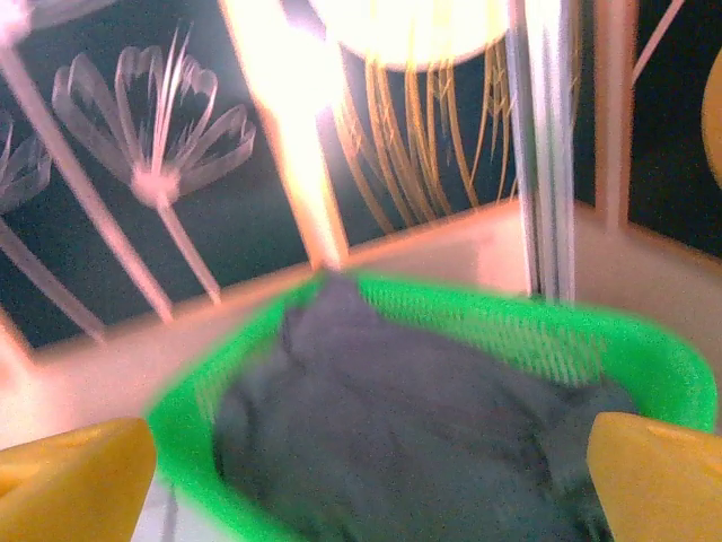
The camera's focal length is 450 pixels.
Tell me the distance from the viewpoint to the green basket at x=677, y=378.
283 millimetres
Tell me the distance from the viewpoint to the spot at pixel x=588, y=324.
339 millimetres
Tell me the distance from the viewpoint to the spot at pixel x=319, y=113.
428 millimetres
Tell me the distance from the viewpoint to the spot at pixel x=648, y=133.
369 millimetres
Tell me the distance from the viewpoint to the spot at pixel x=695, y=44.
311 millimetres
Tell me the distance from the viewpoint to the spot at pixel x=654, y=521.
74 millimetres
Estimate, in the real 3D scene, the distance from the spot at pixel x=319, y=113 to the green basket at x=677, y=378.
359 millimetres
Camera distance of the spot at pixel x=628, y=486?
80 millimetres
